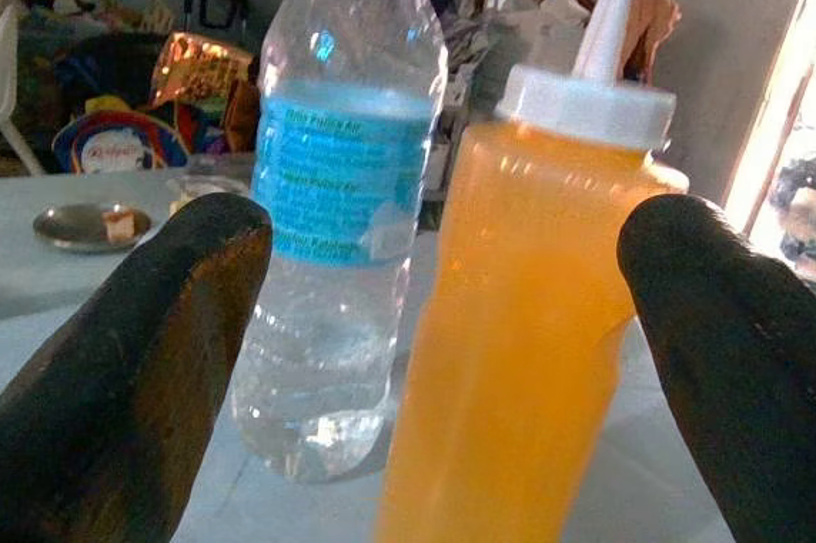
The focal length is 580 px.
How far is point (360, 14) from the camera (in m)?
0.17
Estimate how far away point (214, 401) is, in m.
0.08
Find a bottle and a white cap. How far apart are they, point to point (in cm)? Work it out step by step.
Bottle: at (354, 73), depth ≈ 16.9 cm
White cap: at (582, 104), depth ≈ 11.3 cm
Offset in the image plane ≈ 5.2 cm
Depth offset = 16.9 − 11.3 = 5.6 cm
Straight-line distance = √(offset in the image plane² + depth offset²) = √(5.2² + 5.6²) = 7.6 cm
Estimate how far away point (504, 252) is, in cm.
12.3
